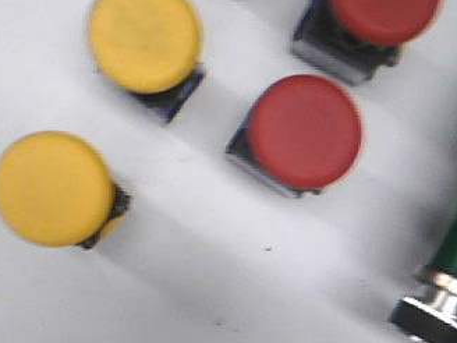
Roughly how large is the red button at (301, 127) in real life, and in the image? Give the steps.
True size ≈ 3.8 cm
Opposite edges: (265, 91), (346, 172)
Size in the image = √((346 − 265)² + (172 − 91)²) = 115 px
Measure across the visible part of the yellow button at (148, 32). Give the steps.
True size ≈ 3.5 cm
Opposite edges: (95, 55), (193, 13)
Size in the image = √((193 − 95)² + (55 − 13)²) = 107 px
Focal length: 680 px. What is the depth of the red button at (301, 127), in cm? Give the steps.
Depth = focal length × true size ÷ size in the image = 680 × 3.8 ÷ 115 = 22.5 cm
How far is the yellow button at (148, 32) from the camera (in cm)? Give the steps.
Depth = focal length × true size ÷ size in the image = 680 × 3.5 ÷ 107 = 22.2 cm
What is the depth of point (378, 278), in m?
0.299
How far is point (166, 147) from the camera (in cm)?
29.7
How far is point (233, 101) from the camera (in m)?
0.298
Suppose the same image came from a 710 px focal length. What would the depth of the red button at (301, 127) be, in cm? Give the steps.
Depth = focal length × true size ÷ size in the image = 710 × 3.8 ÷ 115 = 23.5 cm
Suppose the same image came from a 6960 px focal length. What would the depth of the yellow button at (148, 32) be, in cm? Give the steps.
Depth = focal length × true size ÷ size in the image = 6960 × 3.5 ÷ 107 = 227.7 cm
